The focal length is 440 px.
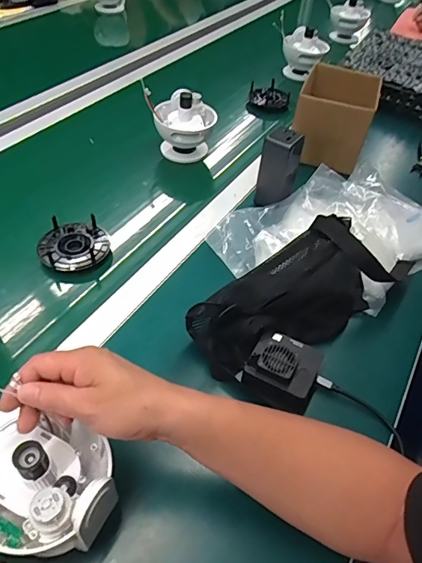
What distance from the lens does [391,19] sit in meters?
1.408

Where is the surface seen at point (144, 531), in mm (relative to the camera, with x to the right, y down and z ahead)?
(-65, 242, 423)

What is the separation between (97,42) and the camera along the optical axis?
4.505ft

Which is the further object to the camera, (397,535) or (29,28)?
(29,28)

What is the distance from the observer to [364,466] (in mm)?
357

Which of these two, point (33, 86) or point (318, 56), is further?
point (33, 86)

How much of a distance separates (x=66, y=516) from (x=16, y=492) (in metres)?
0.056

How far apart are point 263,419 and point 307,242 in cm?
28.5

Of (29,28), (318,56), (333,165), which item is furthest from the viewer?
(29,28)

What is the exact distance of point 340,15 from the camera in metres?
1.182

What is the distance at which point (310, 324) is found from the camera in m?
0.565

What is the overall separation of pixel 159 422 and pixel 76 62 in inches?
55.40

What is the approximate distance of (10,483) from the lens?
0.370 metres

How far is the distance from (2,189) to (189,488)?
0.733m

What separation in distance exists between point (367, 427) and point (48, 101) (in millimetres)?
944

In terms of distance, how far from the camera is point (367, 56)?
1.002m

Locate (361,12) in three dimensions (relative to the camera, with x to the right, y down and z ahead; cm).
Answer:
(39.0, -69.6, 113.4)

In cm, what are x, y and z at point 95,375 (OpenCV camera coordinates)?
(-9.2, 7.5, 34.8)

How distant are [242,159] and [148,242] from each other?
31.3cm

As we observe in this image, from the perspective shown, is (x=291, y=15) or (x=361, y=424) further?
(x=291, y=15)

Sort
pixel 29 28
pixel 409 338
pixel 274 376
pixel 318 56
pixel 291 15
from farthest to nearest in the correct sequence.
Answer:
pixel 291 15, pixel 29 28, pixel 318 56, pixel 409 338, pixel 274 376

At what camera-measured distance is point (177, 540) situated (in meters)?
0.409

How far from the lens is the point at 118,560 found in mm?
400
